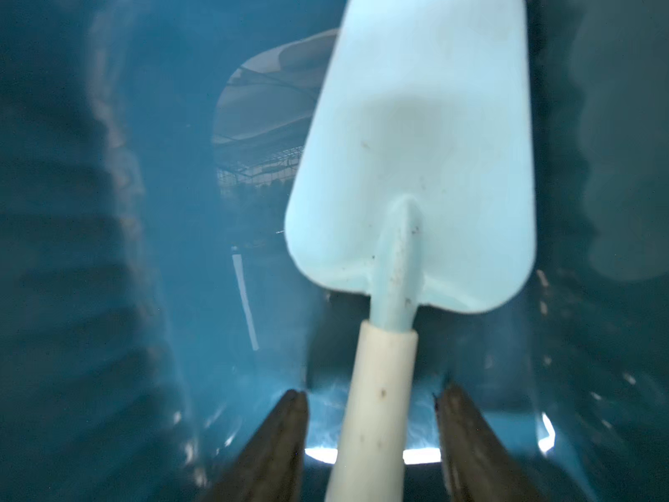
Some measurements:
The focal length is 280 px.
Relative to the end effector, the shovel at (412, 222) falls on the right.
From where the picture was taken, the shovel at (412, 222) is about 84 millimeters away.
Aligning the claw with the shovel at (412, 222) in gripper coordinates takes 13 millimeters right and 56 millimeters up.
